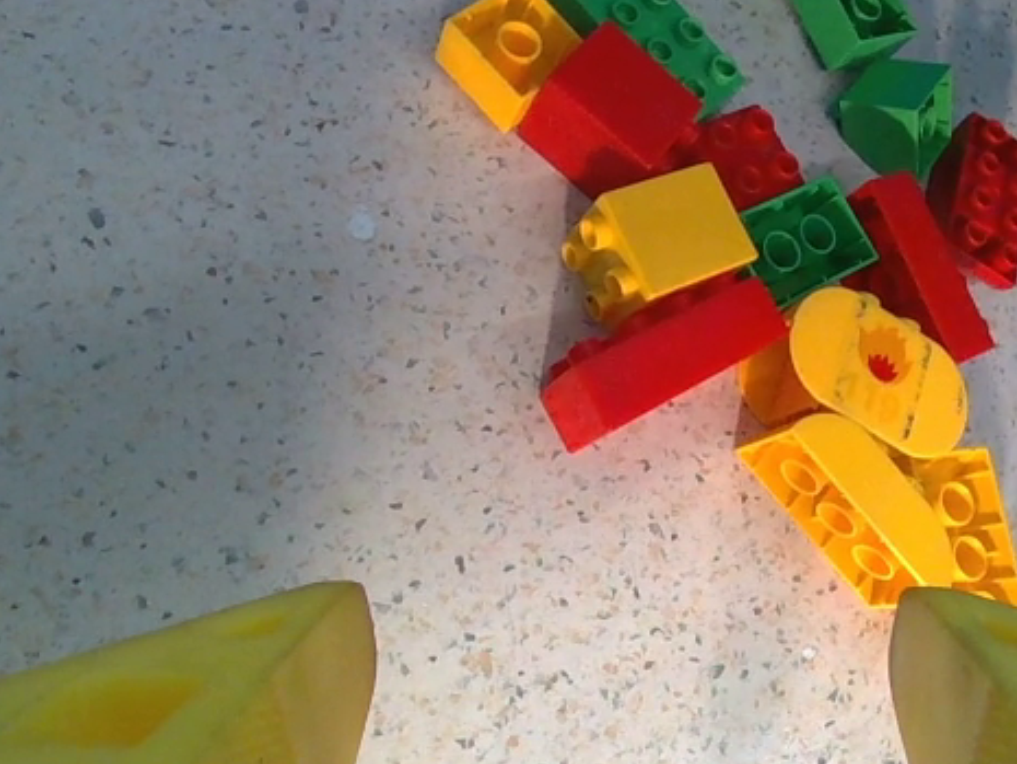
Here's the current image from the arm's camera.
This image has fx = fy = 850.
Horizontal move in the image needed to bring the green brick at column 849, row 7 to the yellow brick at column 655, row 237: left.
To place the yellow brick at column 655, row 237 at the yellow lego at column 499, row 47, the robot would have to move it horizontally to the left in the image.
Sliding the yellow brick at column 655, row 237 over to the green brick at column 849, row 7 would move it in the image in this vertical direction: up.
